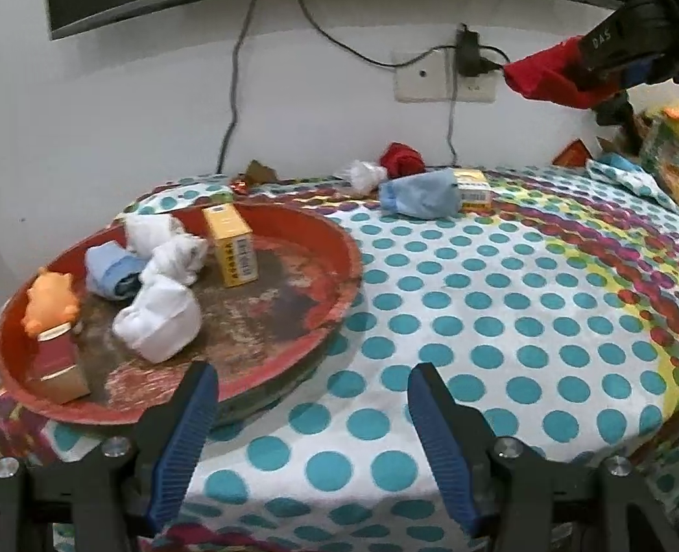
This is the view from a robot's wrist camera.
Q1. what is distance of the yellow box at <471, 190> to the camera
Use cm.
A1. 47.1 centimetres.

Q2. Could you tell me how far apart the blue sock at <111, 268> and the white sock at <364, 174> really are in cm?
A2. approx 34.8 centimetres

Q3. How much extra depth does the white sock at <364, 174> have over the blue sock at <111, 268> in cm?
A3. 20.6 centimetres, approximately.

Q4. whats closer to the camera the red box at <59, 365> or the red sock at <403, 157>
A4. The red box is closer to the camera.

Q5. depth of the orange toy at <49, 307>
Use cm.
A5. It's about 27.4 centimetres away.

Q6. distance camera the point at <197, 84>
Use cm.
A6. The camera is 55.0 centimetres from the point at <197, 84>.

